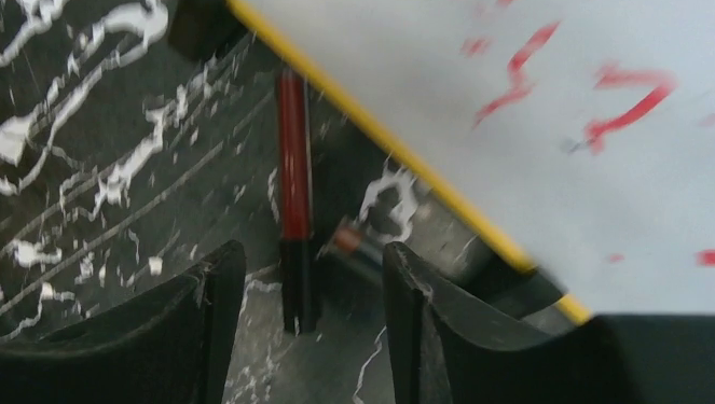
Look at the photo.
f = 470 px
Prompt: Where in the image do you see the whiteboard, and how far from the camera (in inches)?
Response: (568, 50), 4.5in

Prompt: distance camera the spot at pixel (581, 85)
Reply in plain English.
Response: The spot at pixel (581, 85) sits about 4.6in away.

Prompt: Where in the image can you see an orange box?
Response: I can't answer that: there isn't an orange box in the photo.

